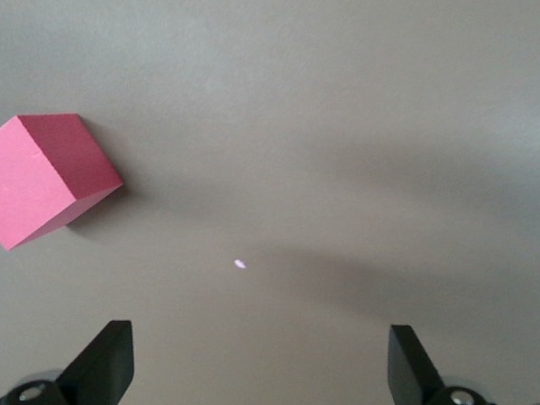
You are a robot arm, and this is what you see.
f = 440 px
1. Where along the depth axis is pixel (286, 79), counting from the camera? Use millimeters. Use a full sentence.
Pixel (286, 79) is at a depth of 286 mm.
2. Give me the depth of pixel (534, 255). Use millimeters. Use a full sentence.
From the viewpoint of this photo, pixel (534, 255) is 287 mm away.
3. How far into the scene is pixel (393, 24), counting from the camera? Use millimeters. Use a full sentence.
The range from the camera to pixel (393, 24) is 270 mm.
4. Report the depth value at pixel (367, 147). Use millimeters. Use a full sentence.
Measured from the camera, pixel (367, 147) is 288 mm away.
5. How far away from the viewer does pixel (139, 139) sit? Use millimeters. Use a full sentence.
The photo places pixel (139, 139) at a depth of 307 mm.
6. Tell me the distance from the viewpoint to pixel (412, 90). Use millimeters. Use a full sentence.
Pixel (412, 90) sits 276 mm from the camera.
7. Could you check if pixel (84, 180) is closer to the camera than 500 mm?
Yes
